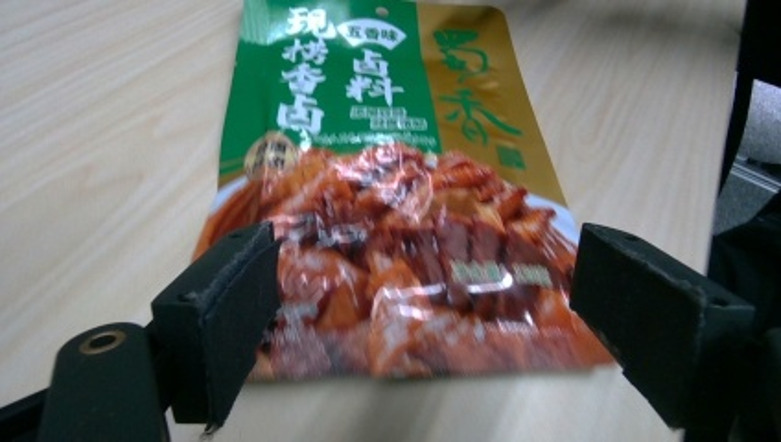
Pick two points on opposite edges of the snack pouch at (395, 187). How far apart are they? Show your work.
Physical size ≈ 15.6 cm
Opposite edges: (220, 190), (558, 185)
Size in the image = √((558 - 220)² + (190 - 185)²) = 338 px
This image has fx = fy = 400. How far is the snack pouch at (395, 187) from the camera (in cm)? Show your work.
Depth = focal length × physical size / size in the image = 400 × 15.6 / 338 = 18.5 cm
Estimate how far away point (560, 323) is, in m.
0.151
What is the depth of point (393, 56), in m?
0.228
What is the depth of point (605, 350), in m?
0.149
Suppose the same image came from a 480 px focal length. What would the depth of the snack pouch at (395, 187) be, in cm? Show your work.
Depth = focal length × physical size / size in the image = 480 × 15.6 / 338 = 22.2 cm
